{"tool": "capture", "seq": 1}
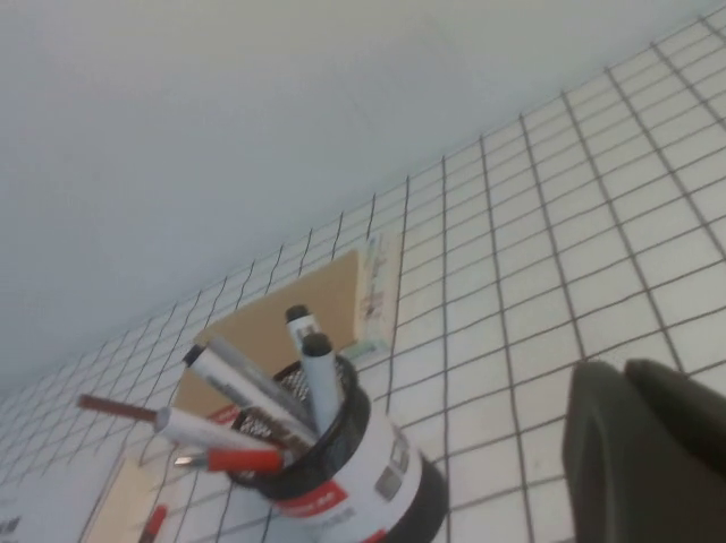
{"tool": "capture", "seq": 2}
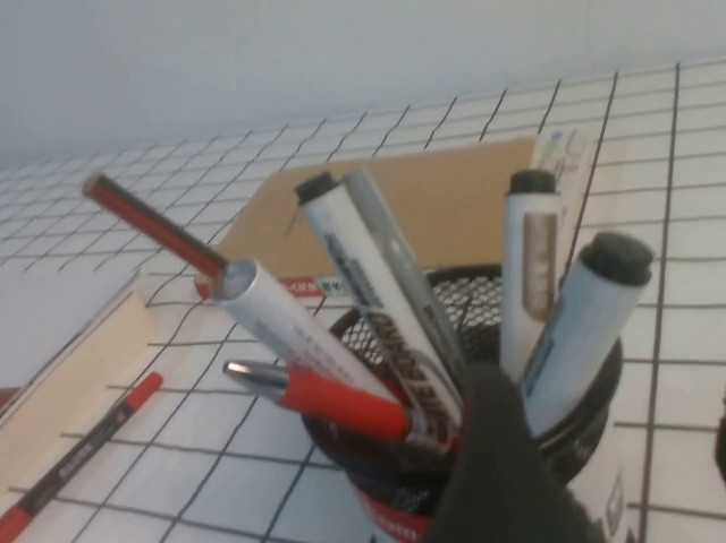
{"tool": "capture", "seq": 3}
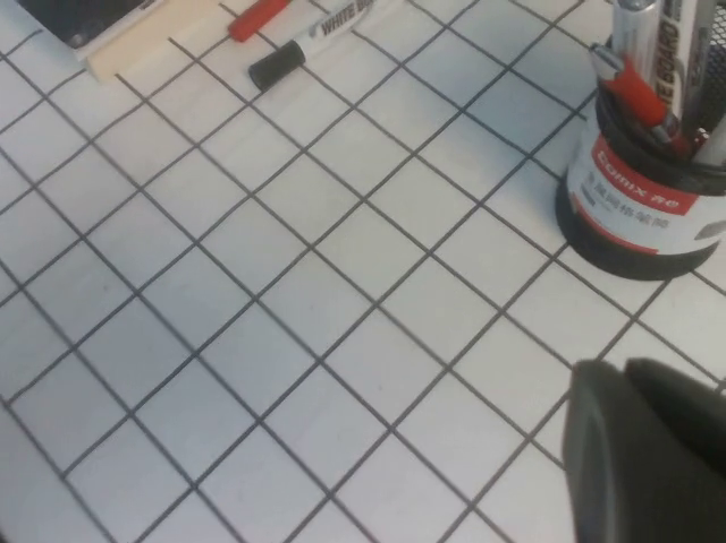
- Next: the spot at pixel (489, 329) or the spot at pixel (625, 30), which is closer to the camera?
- the spot at pixel (625, 30)
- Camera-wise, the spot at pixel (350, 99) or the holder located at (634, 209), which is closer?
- the holder located at (634, 209)
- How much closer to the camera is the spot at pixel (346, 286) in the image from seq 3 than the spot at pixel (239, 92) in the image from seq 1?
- 41.5 centimetres
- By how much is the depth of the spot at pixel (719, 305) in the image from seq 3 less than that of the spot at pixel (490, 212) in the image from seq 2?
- 8.2 centimetres
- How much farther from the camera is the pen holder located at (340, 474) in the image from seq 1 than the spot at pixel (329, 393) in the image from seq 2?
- 16.3 centimetres
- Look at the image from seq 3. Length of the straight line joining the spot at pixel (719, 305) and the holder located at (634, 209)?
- 8.5 centimetres
